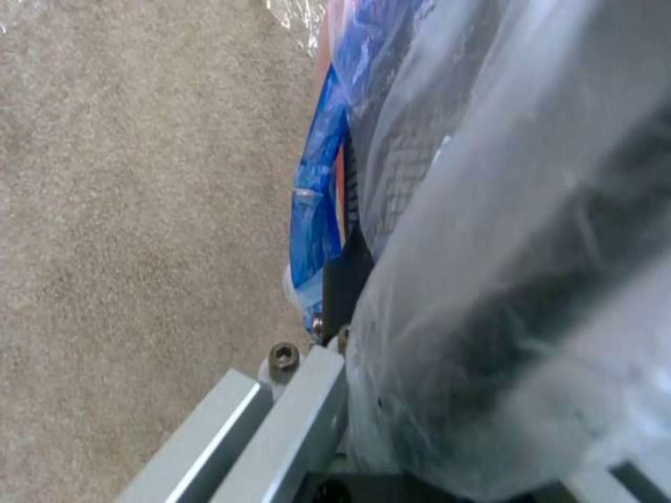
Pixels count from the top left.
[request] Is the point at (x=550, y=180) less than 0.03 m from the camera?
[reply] no
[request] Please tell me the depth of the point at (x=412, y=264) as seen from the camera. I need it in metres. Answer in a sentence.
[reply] It's 0.067 m away.
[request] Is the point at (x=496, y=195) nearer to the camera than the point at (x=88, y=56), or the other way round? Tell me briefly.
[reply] Going with the point at (x=496, y=195).
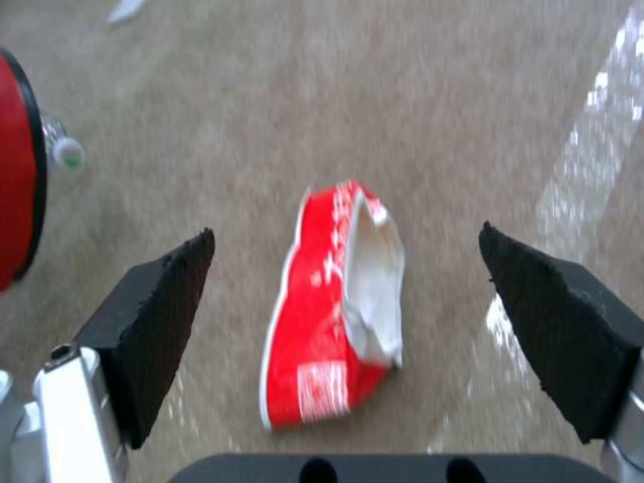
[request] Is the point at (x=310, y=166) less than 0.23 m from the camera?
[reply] no
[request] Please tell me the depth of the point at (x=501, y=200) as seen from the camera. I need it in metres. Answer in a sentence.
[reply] It's 0.283 m away.
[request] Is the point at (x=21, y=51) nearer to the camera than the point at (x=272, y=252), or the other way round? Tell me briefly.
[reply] Going with the point at (x=272, y=252).
